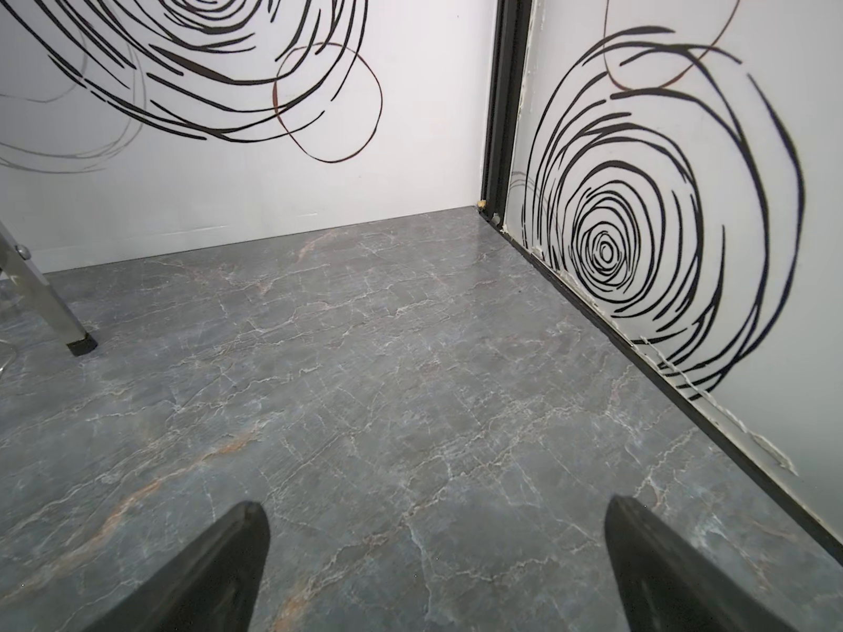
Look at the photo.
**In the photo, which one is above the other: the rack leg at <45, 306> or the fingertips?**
the rack leg at <45, 306>

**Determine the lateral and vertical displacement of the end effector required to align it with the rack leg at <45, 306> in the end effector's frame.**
left: 27.7 centimetres / down: 2.1 centimetres

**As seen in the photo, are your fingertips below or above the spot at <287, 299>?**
below

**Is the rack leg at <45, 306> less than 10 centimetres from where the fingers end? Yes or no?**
no

